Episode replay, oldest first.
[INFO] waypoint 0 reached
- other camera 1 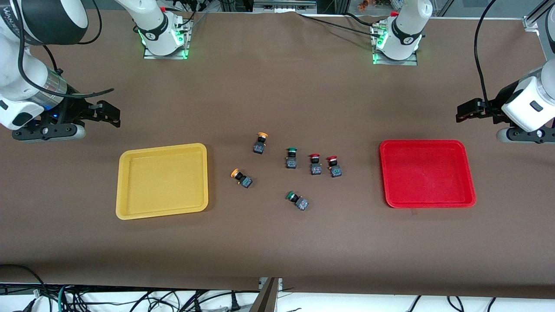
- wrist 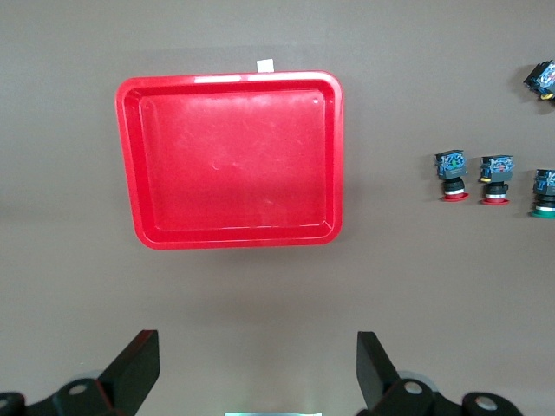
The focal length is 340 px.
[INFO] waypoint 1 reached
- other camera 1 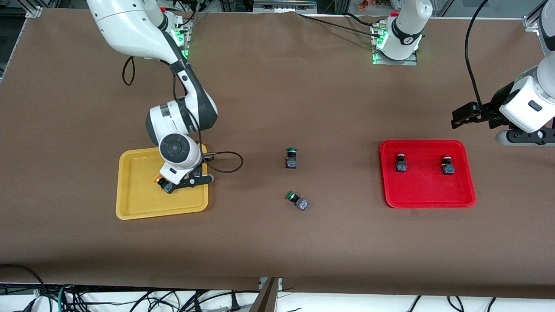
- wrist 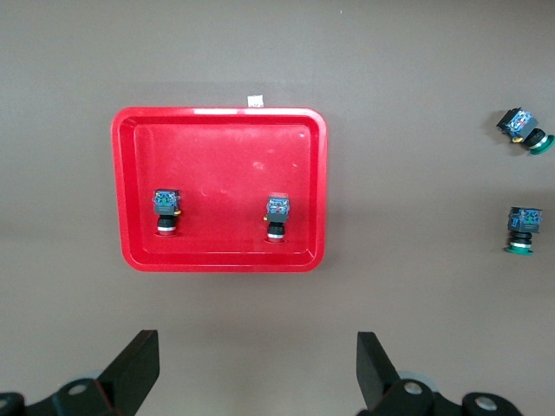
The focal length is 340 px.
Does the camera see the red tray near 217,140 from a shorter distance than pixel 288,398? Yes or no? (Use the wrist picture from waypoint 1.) yes
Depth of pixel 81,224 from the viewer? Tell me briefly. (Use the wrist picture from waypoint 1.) Estimated at 56.5 cm.
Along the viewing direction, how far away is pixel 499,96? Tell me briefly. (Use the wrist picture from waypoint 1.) 53.2 cm from the camera.
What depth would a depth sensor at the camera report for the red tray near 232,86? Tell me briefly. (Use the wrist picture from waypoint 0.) Approximately 49.1 cm.
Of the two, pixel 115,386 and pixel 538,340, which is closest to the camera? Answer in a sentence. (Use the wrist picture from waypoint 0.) Pixel 115,386 is nearer the lens.
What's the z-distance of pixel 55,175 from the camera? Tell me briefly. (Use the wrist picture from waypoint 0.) Depth: 53.6 cm.
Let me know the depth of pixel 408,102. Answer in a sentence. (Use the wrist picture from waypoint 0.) I'd estimate 51.4 cm.
